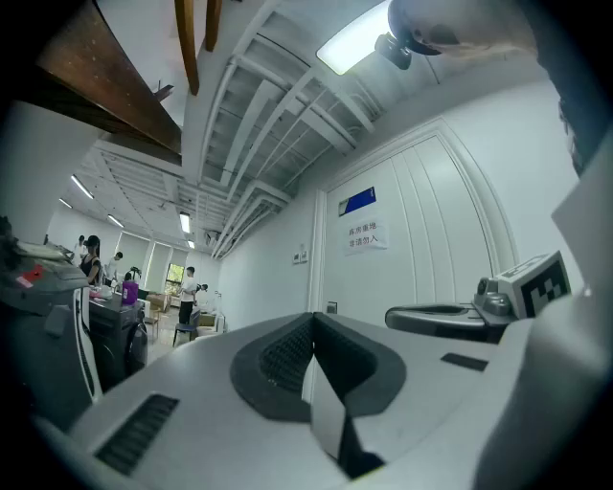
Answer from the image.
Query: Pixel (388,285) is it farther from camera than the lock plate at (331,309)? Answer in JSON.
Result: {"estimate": false}
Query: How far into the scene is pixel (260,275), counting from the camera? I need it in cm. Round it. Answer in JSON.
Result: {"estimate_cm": 184}
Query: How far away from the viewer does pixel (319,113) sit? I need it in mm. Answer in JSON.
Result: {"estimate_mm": 826}
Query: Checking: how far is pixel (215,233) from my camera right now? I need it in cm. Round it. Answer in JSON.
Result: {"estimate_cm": 345}
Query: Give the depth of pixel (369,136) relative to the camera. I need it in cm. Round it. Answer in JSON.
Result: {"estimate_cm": 97}
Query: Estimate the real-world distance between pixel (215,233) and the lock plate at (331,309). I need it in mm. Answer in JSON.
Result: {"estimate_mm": 3770}
